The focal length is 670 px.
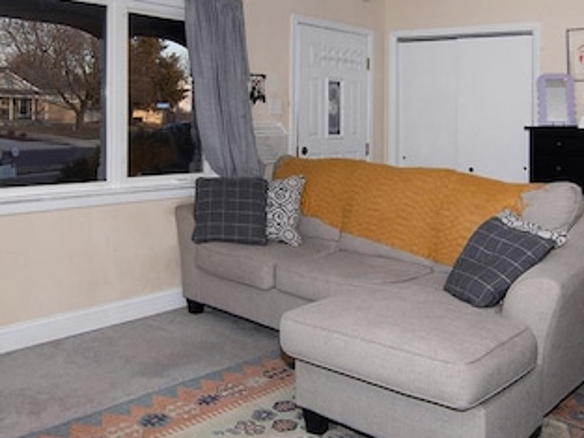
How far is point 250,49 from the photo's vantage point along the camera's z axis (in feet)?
15.9

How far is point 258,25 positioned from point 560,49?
2.30 meters

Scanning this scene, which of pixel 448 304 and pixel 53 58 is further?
pixel 53 58

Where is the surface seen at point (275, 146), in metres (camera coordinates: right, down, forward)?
(-0.12, -0.55, 5.04)

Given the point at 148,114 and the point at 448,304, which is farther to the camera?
the point at 148,114

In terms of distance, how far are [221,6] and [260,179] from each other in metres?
1.22

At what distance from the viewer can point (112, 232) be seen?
13.7 ft

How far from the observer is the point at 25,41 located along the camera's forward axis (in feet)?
12.4

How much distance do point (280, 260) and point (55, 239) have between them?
1311 millimetres

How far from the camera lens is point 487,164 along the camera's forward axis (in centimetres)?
559

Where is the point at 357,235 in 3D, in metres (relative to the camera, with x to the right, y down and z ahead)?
(0.39, 0.10, 4.02)

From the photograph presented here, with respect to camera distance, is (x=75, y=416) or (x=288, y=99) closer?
(x=75, y=416)

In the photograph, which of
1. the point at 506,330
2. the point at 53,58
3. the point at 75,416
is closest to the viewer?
the point at 506,330

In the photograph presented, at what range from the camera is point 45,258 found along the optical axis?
3.87 m

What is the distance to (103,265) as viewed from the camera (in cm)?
415

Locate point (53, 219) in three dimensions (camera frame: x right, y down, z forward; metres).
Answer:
(-1.37, 0.00, 3.89)

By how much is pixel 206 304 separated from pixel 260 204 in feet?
2.44

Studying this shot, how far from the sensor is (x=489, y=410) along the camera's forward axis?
225 centimetres

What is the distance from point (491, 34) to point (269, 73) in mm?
1885

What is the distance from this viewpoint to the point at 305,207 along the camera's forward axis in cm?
435

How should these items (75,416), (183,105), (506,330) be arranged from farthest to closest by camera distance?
(183,105) → (75,416) → (506,330)

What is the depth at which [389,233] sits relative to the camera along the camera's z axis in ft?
12.5

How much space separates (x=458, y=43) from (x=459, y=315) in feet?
12.1
